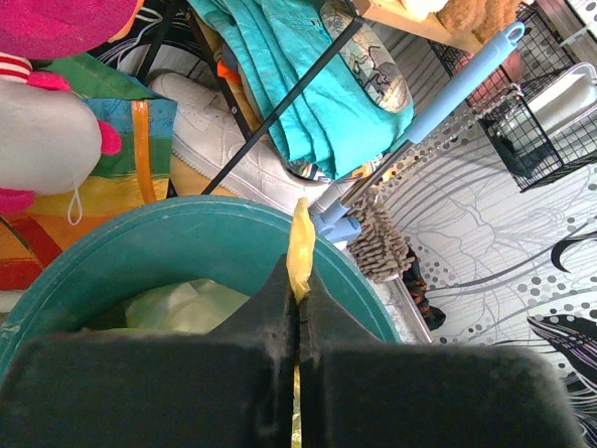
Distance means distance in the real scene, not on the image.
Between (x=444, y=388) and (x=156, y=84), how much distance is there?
1.925ft

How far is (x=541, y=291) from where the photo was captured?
0.686m

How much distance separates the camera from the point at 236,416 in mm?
34

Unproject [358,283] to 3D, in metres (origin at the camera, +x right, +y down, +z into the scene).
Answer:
(0.046, 0.045, 0.295)

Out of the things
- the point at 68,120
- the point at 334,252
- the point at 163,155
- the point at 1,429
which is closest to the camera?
the point at 1,429

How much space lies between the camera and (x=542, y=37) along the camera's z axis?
0.604 m

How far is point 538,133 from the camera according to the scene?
19.78 inches

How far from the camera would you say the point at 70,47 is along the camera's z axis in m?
0.365

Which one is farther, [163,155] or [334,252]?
[163,155]

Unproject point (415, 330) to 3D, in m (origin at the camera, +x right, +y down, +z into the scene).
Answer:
(0.222, 0.203, 0.737)

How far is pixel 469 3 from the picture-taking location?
1.230 feet

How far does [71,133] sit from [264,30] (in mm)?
218

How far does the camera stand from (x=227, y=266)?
28.6 cm

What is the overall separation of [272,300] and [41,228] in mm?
384

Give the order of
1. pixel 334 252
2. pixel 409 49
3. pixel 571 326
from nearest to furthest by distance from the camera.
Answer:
pixel 334 252 → pixel 571 326 → pixel 409 49

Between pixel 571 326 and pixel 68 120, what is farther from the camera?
pixel 571 326

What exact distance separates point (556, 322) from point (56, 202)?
0.780 metres

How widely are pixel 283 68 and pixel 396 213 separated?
22.18 inches

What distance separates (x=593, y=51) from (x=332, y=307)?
2.263 feet

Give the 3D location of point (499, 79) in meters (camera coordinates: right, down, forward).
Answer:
(0.268, -0.193, 0.513)

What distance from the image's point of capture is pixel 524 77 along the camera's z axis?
63.6cm

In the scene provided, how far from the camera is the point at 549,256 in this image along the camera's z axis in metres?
0.669

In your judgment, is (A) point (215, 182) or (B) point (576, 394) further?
(B) point (576, 394)
